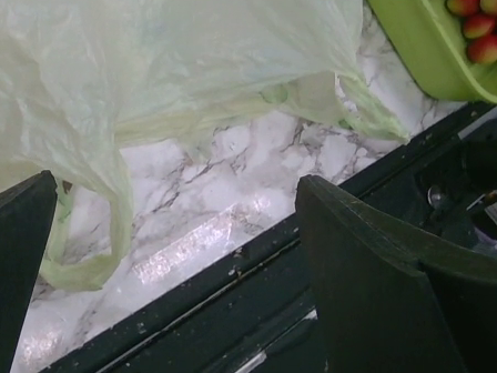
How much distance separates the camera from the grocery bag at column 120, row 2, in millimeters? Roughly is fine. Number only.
361

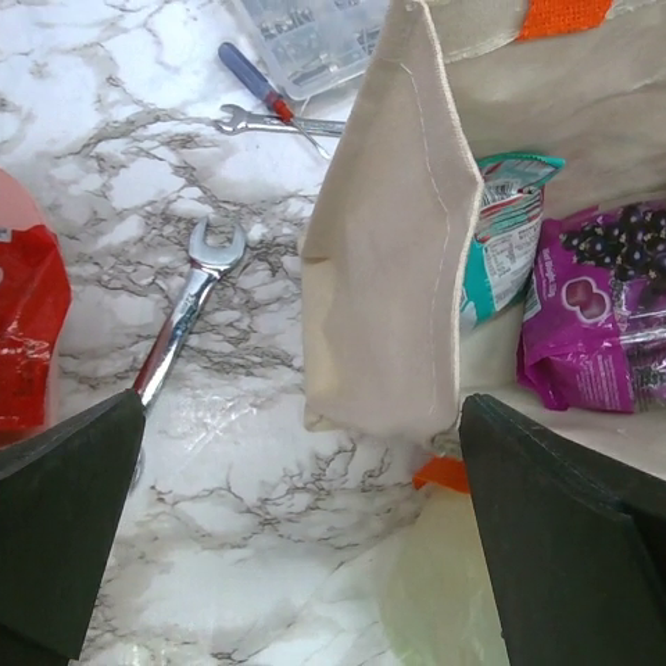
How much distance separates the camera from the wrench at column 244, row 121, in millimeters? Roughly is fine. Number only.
443

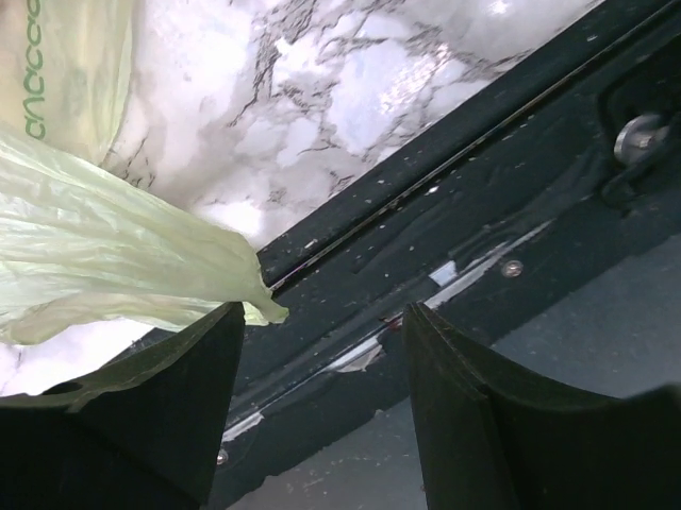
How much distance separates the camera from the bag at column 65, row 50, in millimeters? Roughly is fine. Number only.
179

